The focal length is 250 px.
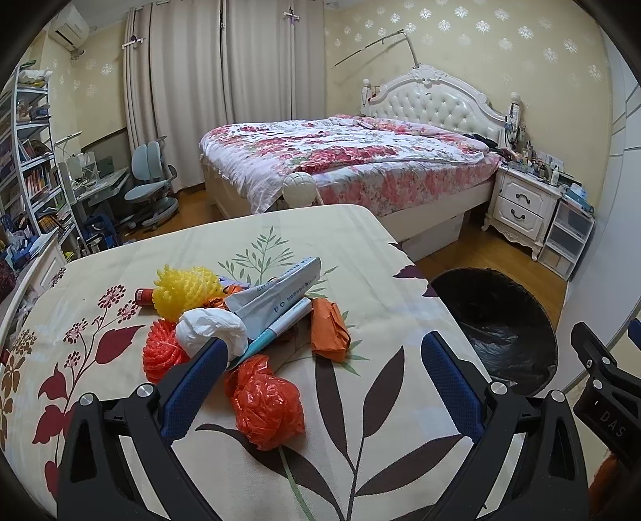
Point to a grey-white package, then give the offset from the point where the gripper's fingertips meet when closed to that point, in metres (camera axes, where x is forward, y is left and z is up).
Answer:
(276, 289), offset (0.077, 0.039, 0.018)

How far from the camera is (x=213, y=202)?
215.7 centimetres

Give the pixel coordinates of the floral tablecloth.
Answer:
(360,241)

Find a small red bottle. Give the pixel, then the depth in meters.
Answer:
[143,297], 0.242 meters

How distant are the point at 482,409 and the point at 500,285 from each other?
17.35 inches

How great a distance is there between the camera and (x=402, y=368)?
19.8cm

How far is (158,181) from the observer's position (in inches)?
76.19

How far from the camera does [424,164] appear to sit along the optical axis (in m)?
0.93

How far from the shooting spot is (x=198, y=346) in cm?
15.5

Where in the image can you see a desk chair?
(150, 188)

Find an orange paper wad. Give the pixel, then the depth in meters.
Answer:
(329, 329), 0.207 meters

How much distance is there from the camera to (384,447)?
14.3 centimetres

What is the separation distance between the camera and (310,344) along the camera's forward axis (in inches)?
8.66

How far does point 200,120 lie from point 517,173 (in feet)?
9.90

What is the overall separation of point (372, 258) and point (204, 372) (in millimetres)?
272

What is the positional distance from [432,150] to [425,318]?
1111 millimetres

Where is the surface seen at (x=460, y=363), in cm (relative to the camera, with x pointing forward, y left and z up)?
(8.3, -5.6, -3.8)

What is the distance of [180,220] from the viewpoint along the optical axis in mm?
1954

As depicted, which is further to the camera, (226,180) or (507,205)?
(507,205)

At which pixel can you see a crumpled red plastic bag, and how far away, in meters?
(266, 405), 0.133 meters

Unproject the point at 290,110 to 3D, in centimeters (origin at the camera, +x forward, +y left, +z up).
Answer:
(262.5, 39.7, 200.7)

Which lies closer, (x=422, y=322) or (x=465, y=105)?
(x=422, y=322)

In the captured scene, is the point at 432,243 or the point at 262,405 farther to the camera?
the point at 432,243
